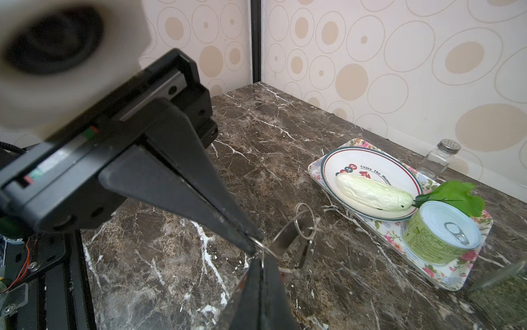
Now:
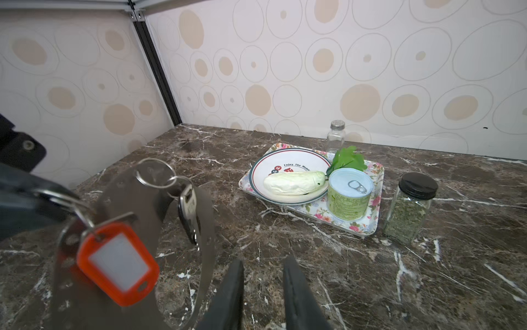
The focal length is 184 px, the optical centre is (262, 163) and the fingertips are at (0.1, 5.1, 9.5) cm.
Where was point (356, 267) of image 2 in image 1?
[419, 314]
